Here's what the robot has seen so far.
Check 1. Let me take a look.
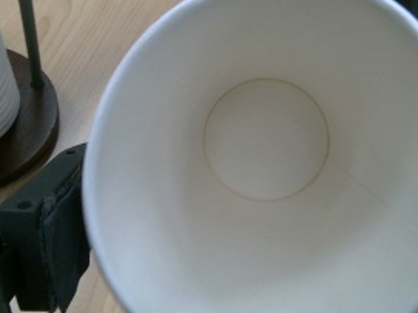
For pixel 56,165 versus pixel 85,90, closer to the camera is pixel 56,165.
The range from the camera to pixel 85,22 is 0.270 metres.
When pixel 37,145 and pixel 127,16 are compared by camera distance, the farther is pixel 127,16.
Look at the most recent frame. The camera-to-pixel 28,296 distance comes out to 0.061 metres.
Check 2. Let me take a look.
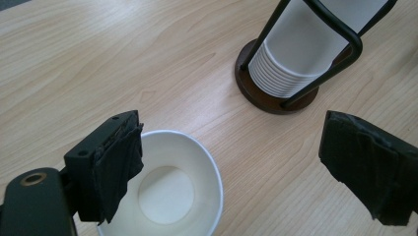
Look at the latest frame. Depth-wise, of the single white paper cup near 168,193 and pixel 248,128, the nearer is the single white paper cup near 168,193.
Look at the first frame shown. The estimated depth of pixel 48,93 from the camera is 0.217 metres.
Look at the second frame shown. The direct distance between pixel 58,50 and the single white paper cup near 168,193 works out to 0.206 metres.
